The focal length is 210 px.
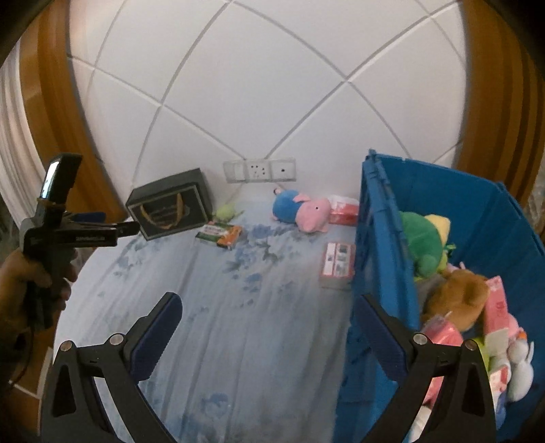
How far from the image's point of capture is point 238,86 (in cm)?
51.4

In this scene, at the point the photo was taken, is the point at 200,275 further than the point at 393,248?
Yes

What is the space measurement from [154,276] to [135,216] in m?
0.23

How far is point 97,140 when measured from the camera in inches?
25.86

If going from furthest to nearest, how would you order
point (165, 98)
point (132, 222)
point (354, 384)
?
point (165, 98) → point (132, 222) → point (354, 384)

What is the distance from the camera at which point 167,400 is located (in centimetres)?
31.7

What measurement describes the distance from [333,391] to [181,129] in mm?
862

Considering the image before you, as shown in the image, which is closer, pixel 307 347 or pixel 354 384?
pixel 354 384

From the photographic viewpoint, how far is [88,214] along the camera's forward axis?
0.788ft

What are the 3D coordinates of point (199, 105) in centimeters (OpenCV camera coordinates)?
(-22.3, -41.1, 56.5)

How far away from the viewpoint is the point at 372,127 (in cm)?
53.7

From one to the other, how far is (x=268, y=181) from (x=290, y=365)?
578 millimetres

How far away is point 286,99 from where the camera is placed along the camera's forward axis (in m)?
0.53

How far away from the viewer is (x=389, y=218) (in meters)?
0.24

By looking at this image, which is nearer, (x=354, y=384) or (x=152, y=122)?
(x=354, y=384)

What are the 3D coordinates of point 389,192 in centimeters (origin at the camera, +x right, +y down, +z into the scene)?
(17.3, -5.8, 26.2)

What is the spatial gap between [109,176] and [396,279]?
115.0 cm

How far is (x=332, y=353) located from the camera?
0.38 metres

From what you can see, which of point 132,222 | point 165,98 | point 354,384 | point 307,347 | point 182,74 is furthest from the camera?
point 165,98

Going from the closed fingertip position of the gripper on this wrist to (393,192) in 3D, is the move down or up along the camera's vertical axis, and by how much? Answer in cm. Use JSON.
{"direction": "up", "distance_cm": 12.8}

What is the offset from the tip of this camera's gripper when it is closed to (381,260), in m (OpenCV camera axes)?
(0.124, -0.006, 0.078)

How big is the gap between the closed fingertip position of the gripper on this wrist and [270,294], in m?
0.40

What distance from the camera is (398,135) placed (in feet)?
1.75

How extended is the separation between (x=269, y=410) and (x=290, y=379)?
0.264 feet

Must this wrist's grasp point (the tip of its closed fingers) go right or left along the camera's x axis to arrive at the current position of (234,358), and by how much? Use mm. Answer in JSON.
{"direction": "left", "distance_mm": 76}

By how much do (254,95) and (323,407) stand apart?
80.1cm

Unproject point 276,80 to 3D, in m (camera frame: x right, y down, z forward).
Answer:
(0.022, -0.437, 0.492)
